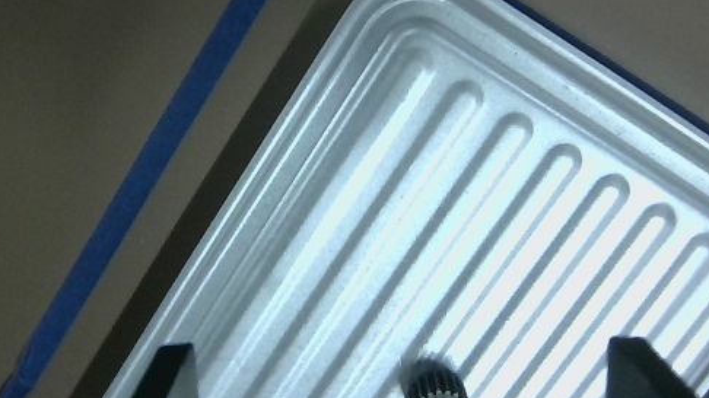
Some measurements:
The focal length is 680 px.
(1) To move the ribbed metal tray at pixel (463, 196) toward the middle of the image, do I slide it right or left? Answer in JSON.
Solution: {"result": "left"}
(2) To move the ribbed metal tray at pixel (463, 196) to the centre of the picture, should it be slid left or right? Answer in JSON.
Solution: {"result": "left"}
